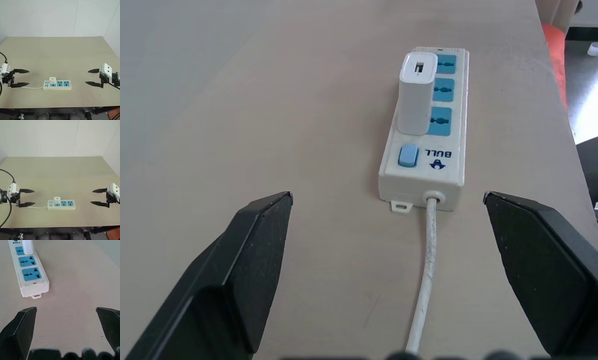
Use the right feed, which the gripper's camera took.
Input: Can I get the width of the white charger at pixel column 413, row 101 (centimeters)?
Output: about 2.2 centimeters
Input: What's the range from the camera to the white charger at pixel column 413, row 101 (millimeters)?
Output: about 197 millimeters
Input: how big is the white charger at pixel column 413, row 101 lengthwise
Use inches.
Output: about 2.2 inches
